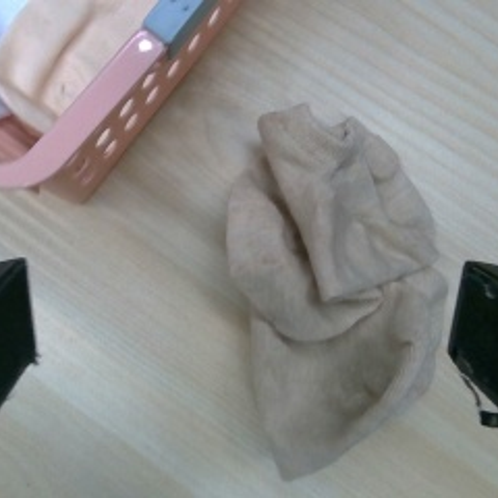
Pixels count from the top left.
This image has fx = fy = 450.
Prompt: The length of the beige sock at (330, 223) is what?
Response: 0.14 metres

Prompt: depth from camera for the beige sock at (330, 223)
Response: 0.19 metres

